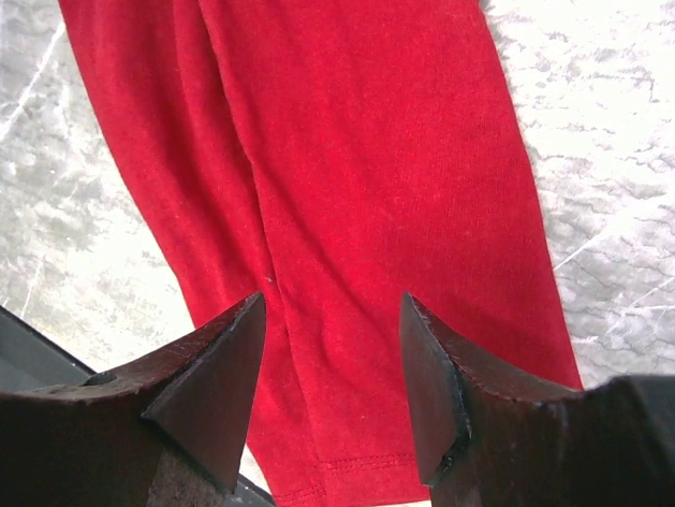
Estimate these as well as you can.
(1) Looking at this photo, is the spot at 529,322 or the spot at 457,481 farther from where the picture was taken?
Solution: The spot at 529,322 is further.
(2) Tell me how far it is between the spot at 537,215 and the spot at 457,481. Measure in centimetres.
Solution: That's roughly 15.0 cm.
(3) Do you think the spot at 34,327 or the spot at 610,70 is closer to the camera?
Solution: I'd say the spot at 610,70.
